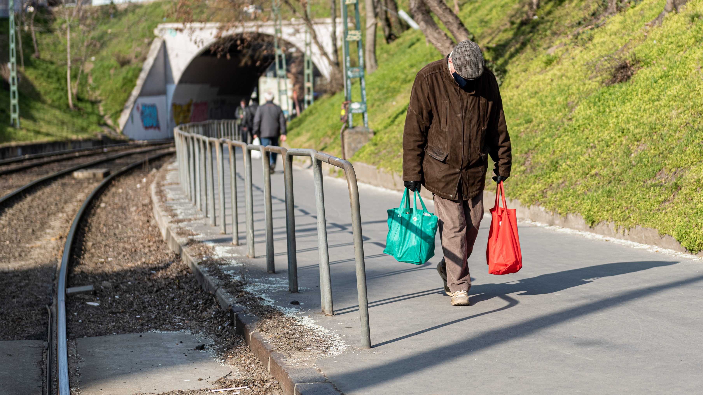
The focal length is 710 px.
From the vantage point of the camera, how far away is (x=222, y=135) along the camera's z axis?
109 feet

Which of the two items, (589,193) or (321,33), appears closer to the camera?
(589,193)

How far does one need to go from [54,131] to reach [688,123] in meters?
32.8

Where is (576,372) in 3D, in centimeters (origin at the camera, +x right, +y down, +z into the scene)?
(115, 89, 360)

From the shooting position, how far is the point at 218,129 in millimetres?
34875

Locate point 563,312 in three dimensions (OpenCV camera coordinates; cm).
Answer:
(142, 77, 473)

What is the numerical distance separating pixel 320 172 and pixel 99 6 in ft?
164

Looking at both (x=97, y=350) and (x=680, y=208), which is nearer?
(x=97, y=350)

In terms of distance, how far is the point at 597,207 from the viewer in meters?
7.54

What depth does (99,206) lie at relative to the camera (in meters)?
13.9

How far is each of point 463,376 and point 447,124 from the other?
1831 millimetres

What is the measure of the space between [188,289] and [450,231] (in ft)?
9.95

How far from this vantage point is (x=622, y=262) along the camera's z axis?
618 centimetres

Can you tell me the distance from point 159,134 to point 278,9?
20431 millimetres

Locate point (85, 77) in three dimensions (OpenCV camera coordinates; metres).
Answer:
(-16.90, -7.60, 44.84)

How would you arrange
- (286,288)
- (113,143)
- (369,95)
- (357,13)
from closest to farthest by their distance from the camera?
(286,288), (357,13), (369,95), (113,143)

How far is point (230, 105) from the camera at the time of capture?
57781mm

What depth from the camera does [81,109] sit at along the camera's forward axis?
1644 inches

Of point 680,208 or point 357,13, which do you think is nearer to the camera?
point 680,208

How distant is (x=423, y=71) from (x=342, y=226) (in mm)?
4446

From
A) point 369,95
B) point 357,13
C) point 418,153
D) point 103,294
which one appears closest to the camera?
point 418,153

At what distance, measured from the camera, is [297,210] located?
10672mm

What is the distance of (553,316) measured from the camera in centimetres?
463
